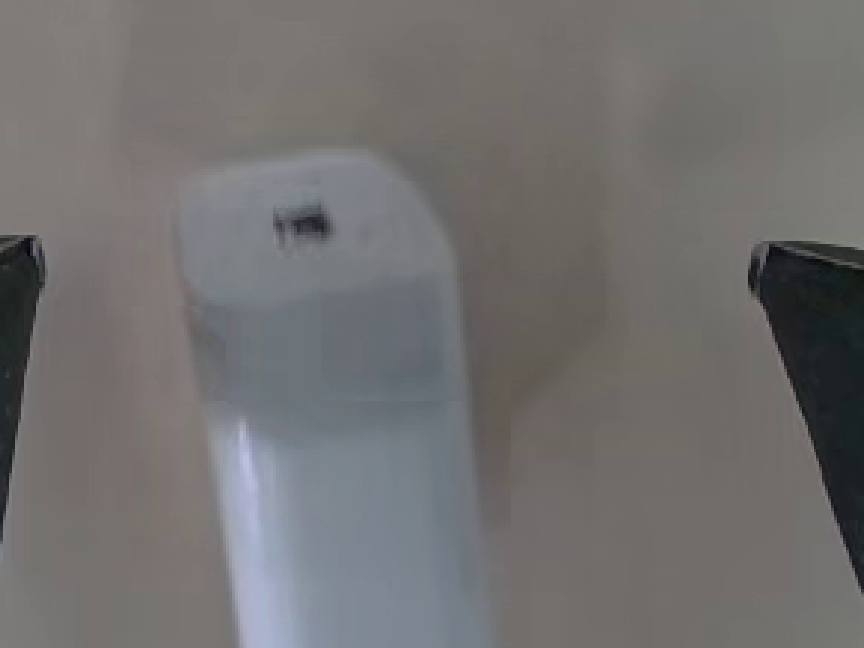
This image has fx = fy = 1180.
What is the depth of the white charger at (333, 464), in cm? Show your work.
Actual size ~ 2.5 cm
Opposite edges: (214, 483), (472, 444)
Apparent size = sqrt((472 - 214)**2 + (483 - 444)**2) = 261 px
Depth = focal length * actual size / apparent size = 1180 * 2.5 / 261 = 11.3 cm
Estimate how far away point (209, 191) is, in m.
0.12
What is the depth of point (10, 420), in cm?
9.5
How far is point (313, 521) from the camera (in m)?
0.11
